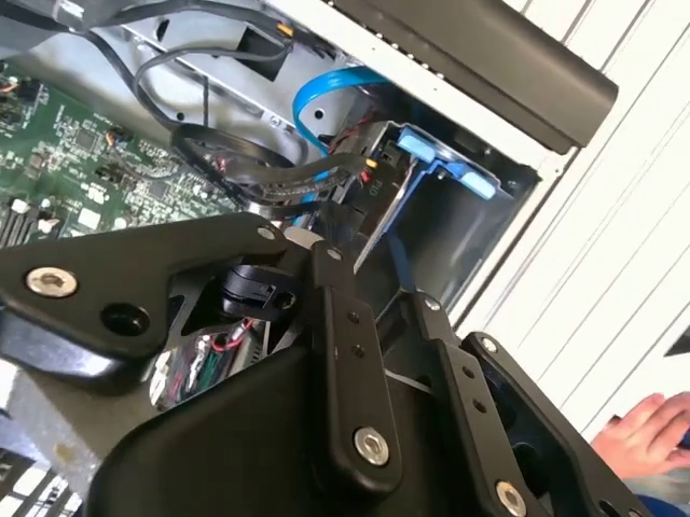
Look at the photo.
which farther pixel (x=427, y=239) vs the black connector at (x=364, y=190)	pixel (x=427, y=239)
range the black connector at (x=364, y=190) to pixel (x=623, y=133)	11 inches
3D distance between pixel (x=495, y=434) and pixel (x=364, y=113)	7 inches
